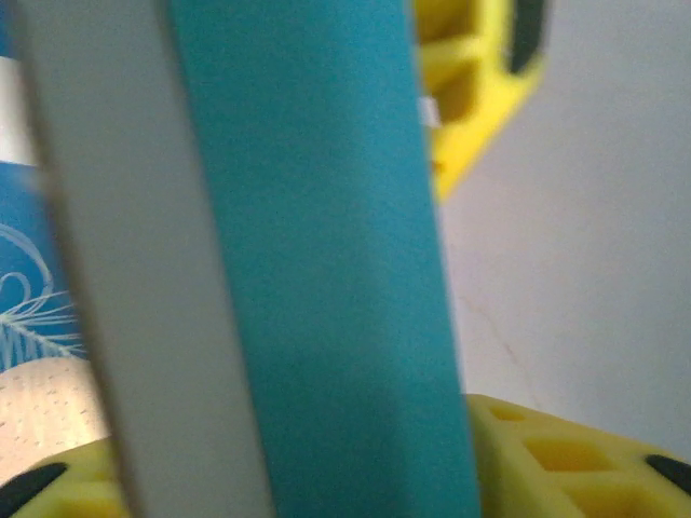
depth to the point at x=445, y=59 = 6 centimetres
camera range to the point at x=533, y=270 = 29 centimetres
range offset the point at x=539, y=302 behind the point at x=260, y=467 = 22 centimetres
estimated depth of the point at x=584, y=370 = 24 centimetres
